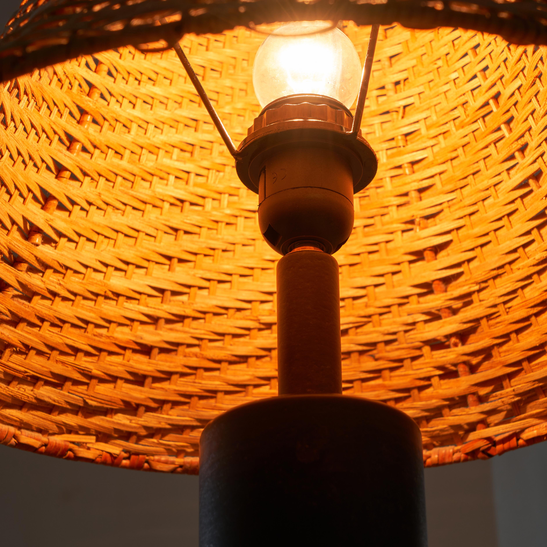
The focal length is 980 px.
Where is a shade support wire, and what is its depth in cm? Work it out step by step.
Location: (205, 100)
Edge pixels: (175, 44), (235, 156)
Span in the image = √((235 - 175)² + (156 - 44)²) = 127 px
Actual span ≈ 5.2 cm
Depth = focal length · actual span / span in the image = 980 · 5.2 / 127 = 40.1 cm
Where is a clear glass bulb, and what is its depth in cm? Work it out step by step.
Location: (306, 63)
Edge pixels: (254, 64), (360, 63)
Span in the image = √((360 - 254)² + (64 - 63)²) = 106 px
Actual span ≈ 4.7 cm
Depth = focal length · actual span / span in the image = 980 · 4.7 / 106 = 43.5 cm
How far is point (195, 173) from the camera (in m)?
0.505
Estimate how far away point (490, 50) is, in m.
0.477
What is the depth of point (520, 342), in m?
0.462
